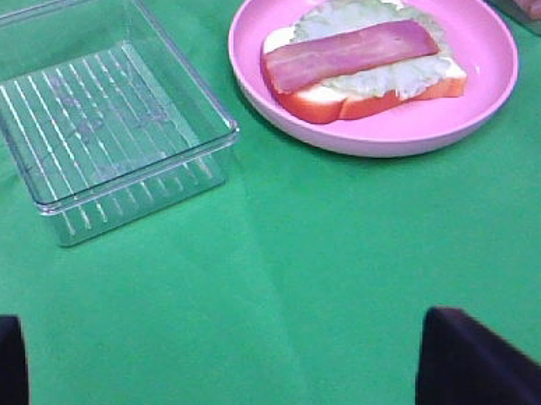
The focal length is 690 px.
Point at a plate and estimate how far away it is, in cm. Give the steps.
Location: (410, 129)
Edges: (229, 58), (517, 58)
Size in the image = 517 - 229 = 288 px
True size ≈ 20.7 cm
Depth = focal length × true size / size in the image = 690 × 20.7 / 288 = 49.6 cm
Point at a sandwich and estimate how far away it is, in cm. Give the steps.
Location: (364, 55)
Edges: (265, 76), (445, 36)
Size in the image = √((445 - 265)² + (76 - 36)²) = 184 px
True size ≈ 14.2 cm
Depth = focal length × true size / size in the image = 690 × 14.2 / 184 = 53.2 cm
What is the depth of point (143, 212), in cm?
44.4
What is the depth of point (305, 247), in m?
0.43
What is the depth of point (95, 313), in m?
0.40
